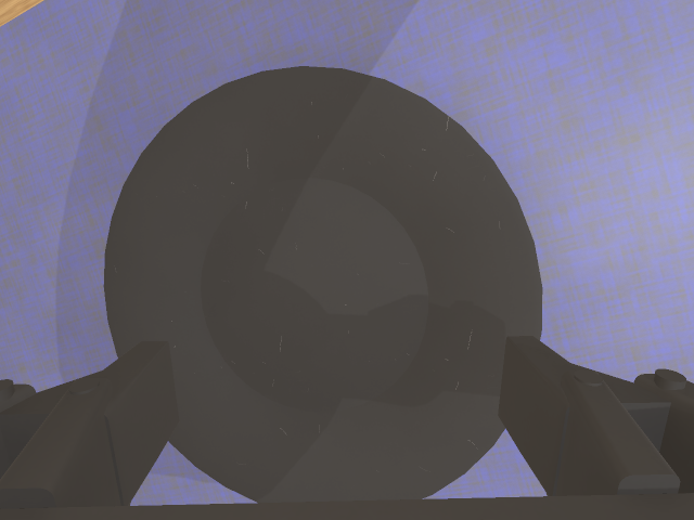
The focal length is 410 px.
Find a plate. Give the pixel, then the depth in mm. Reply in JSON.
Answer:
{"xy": [323, 285], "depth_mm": 167}

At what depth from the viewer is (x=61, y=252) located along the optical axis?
20.0 cm

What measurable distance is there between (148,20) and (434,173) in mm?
140

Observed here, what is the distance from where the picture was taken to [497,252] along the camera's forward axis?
0.14 metres

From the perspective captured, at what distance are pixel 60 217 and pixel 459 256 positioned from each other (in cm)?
18.7

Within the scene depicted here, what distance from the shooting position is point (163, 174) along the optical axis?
165 millimetres

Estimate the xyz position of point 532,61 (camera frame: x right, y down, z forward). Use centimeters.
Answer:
(6.5, -7.0, 14.3)

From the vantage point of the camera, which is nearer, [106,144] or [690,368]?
[690,368]

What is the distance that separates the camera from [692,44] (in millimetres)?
132

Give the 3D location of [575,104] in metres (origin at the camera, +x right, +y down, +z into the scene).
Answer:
(0.079, -0.054, 0.142)

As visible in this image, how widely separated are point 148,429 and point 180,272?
4.03 inches

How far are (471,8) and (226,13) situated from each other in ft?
0.32

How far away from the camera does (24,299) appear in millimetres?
209

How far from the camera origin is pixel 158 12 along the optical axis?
0.567 feet

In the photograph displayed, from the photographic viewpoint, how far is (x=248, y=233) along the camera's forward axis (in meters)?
0.17

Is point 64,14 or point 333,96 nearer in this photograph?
point 333,96

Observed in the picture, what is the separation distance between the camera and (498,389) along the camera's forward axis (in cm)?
14.5
